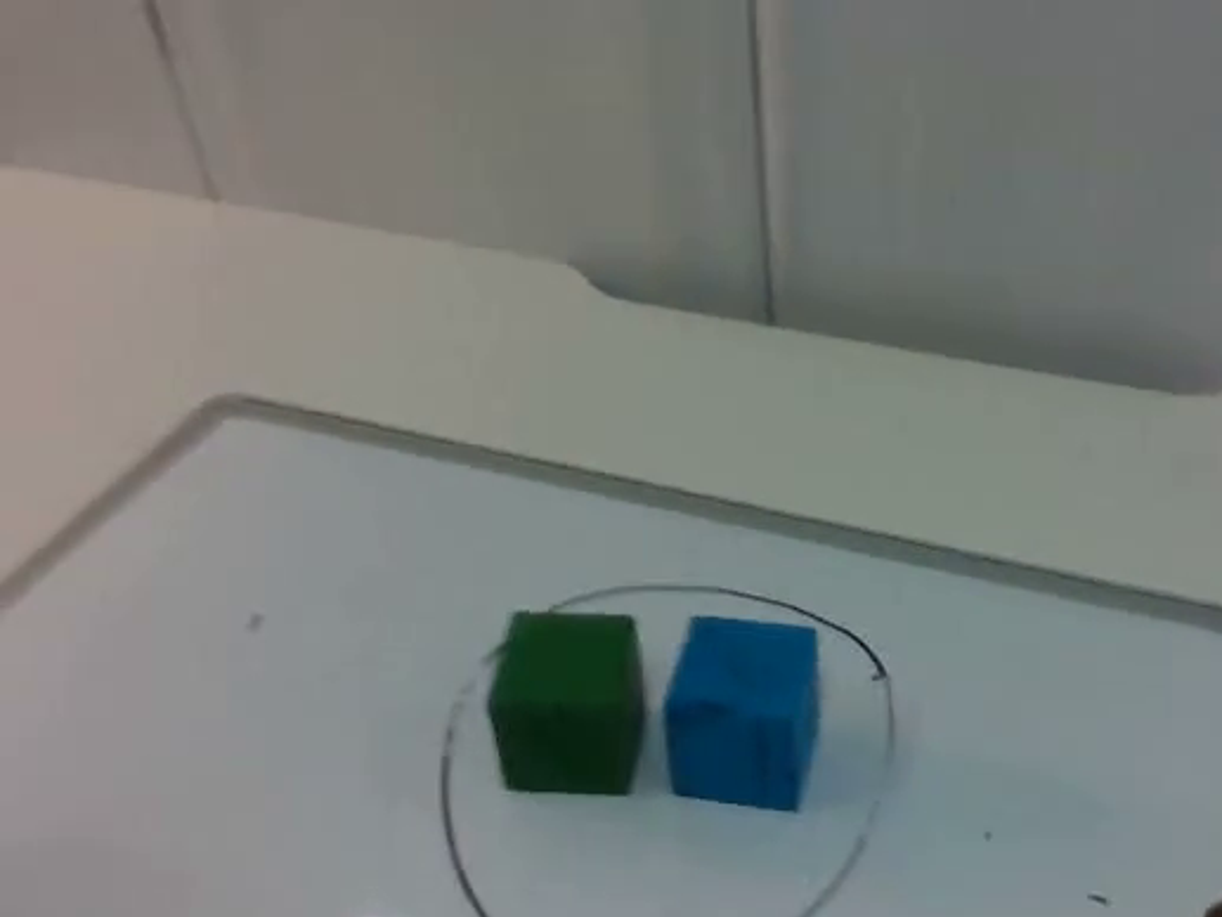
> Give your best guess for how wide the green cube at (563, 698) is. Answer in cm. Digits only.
5.8
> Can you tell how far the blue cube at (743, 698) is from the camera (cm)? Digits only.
50.6
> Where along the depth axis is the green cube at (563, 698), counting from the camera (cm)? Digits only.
51.0
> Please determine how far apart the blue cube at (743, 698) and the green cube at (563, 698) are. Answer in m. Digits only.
0.064
